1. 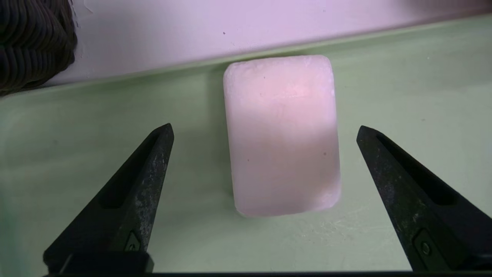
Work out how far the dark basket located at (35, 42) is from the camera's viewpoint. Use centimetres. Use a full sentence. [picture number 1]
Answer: The estimated depth of the dark basket located at (35, 42) from the camera is 11.0 centimetres.
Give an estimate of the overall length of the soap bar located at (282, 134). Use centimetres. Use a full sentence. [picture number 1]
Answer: The maximum extent of the soap bar located at (282, 134) is roughly 8.6 centimetres.
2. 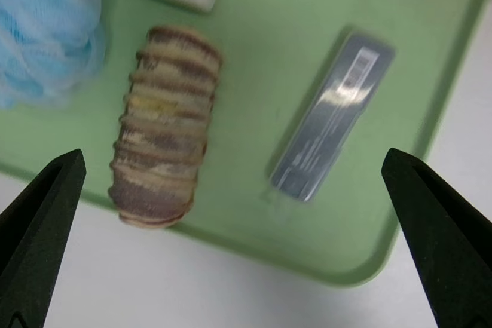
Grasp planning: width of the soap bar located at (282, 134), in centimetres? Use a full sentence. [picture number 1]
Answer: The true width of the soap bar located at (282, 134) is 6.0 centimetres.
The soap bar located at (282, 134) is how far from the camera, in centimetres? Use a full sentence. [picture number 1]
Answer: The z-distance from the camera to the soap bar located at (282, 134) is 13.4 centimetres.
